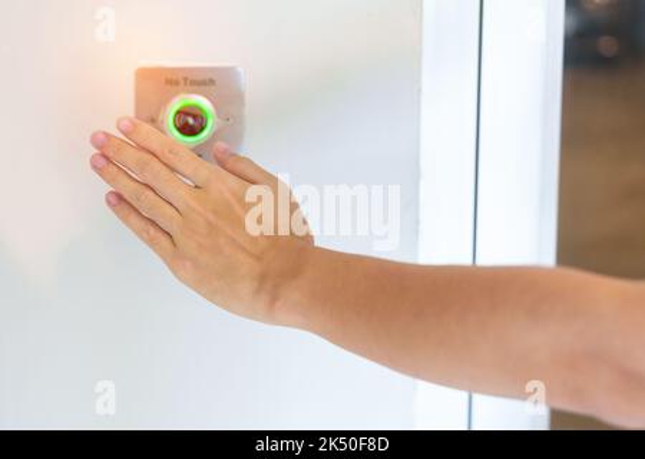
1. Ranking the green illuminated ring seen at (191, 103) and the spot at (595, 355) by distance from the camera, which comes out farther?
green illuminated ring seen at (191, 103)
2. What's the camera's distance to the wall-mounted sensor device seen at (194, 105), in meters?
0.88
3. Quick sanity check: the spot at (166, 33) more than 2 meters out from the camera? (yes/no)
No.
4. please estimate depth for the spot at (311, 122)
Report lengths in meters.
0.91
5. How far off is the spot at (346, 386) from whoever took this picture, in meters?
0.95
